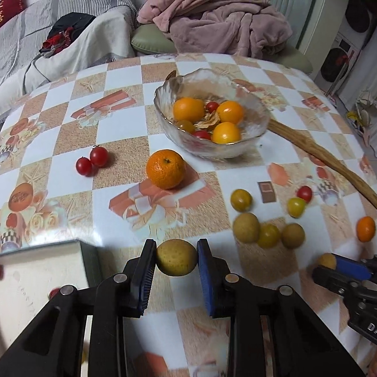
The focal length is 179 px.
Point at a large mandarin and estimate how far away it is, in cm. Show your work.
Pixel: (165, 173)
Endpoints: (149, 157), (182, 181)
Apparent size = sqrt((182 - 149)^2 + (181 - 157)^2) = 41 px
True size ≈ 3.8 cm
Distance from the camera = focal length * true size / apparent size = 179 * 3.8 / 41 = 16.6 cm
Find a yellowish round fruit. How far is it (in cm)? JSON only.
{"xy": [176, 257], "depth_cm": 10.5}
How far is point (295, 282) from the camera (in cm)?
14.1
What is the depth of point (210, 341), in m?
0.120
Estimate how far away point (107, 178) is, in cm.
17.9
